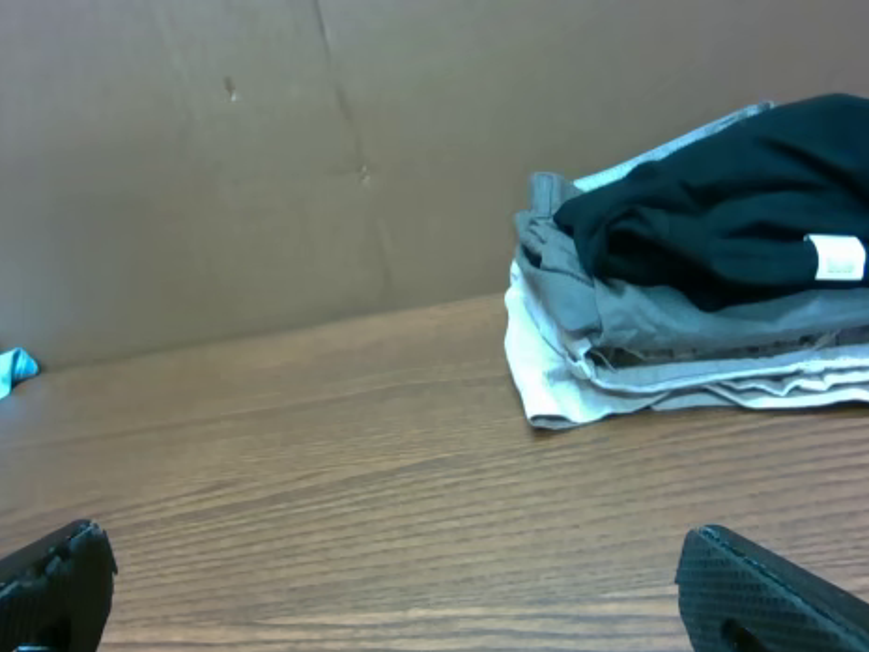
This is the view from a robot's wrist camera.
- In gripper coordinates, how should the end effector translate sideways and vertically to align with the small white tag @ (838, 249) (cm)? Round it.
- 26 cm to the right / 3 cm down
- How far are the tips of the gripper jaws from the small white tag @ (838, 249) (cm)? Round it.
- 38 cm
